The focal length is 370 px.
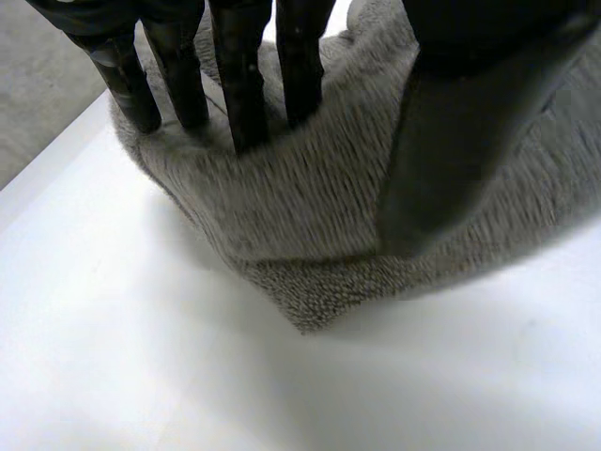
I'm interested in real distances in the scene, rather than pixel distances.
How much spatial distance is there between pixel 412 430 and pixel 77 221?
0.342m

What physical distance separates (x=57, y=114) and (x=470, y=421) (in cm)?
69.3

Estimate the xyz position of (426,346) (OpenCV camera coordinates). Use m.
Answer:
(0.058, 0.054, 0.169)

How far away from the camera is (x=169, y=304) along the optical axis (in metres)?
0.219

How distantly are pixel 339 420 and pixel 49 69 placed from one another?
2.224 feet

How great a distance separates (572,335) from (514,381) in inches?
1.32

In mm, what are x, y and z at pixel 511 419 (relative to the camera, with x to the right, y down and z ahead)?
(82, 74, 142)

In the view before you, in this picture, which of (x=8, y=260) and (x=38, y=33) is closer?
(x=8, y=260)

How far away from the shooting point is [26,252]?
0.361 meters

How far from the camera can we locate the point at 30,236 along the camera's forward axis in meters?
0.381

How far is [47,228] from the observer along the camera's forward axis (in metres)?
0.373

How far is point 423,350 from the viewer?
16.7cm

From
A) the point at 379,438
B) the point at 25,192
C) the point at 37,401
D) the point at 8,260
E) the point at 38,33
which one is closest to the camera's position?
the point at 379,438

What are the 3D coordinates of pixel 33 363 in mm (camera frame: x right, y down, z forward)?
(-176, 89, 240)

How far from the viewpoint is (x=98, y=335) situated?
0.748 ft

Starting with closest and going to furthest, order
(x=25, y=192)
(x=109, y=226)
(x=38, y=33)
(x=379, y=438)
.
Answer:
(x=379, y=438), (x=109, y=226), (x=25, y=192), (x=38, y=33)

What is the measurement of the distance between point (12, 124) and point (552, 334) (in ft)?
2.277

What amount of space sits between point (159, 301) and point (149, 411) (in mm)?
66

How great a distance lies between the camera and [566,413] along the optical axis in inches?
5.44

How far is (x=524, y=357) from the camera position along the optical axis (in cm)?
15.6

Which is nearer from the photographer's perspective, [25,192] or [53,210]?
[53,210]

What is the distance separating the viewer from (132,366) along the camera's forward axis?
0.650 feet

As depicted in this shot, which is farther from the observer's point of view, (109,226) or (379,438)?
(109,226)
